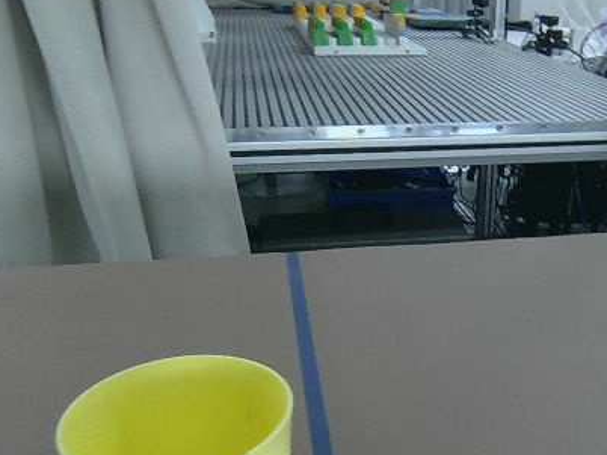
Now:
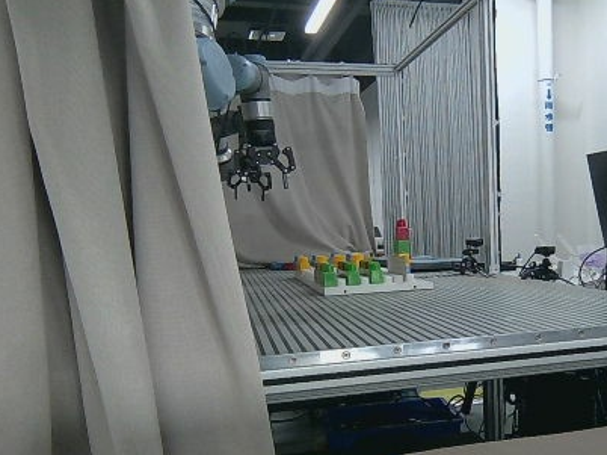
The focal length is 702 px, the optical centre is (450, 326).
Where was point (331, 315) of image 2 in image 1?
[315, 80]
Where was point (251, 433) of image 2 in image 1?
[220, 201]
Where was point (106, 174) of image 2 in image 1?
out of view
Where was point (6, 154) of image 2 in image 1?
out of view
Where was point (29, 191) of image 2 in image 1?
out of view
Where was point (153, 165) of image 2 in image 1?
out of view
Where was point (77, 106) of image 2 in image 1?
out of view
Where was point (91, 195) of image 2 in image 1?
out of view
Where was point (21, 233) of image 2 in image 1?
out of view
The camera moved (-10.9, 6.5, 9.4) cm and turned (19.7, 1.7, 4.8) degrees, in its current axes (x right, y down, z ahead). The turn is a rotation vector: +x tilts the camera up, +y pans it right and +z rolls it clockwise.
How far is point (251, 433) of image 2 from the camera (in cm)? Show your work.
In image 1: (220, 201)
Lens distortion: small
Without the rotation = (220, 201) rotated by (-19.7, -1.7, -4.8) degrees = (196, 466)
Parallax in x = 196 - 251 = -55 px
Pixels from centre = 196 - 450 = -254 px
Depth = (focal length · move right - pixels from centre · move ahead) / parallax = (702 · (-10.9) - (-254) · 9.4) / (-55) = (-7651.8 - (-2387.6)) / (-55) = -5264.2 / (-55) = 95.7 cm
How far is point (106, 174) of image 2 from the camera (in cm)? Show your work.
In image 1: out of view, so can't triangulate
Depth by eye ≈ 89.4 cm
